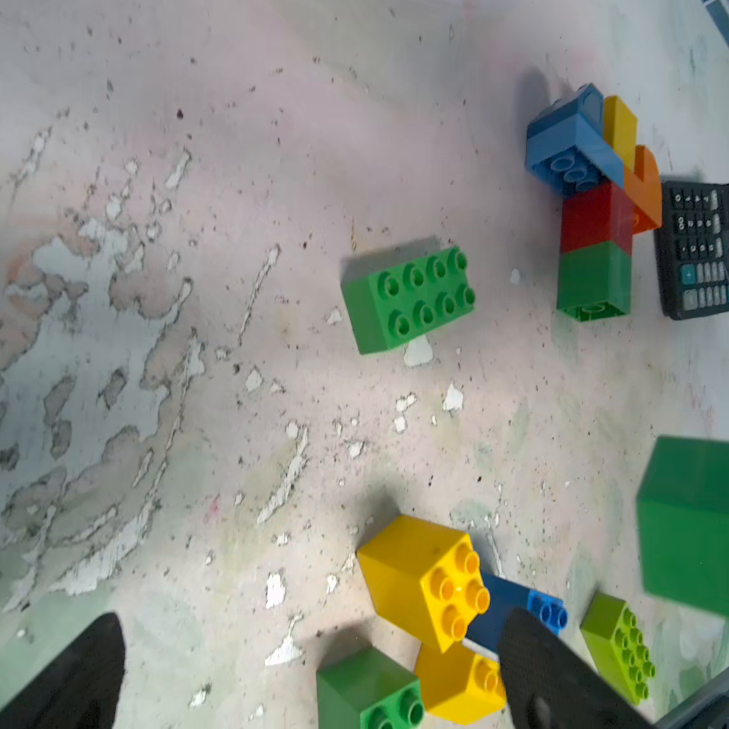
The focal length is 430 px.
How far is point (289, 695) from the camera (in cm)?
17.0
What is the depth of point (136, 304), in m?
0.146
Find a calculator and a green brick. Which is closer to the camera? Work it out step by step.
Calculator: at (709, 235), depth: about 41.0 cm
Green brick: at (418, 294), depth: about 19.5 cm
Depths: 19.5 < 41.0
Answer: green brick
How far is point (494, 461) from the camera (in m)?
0.249
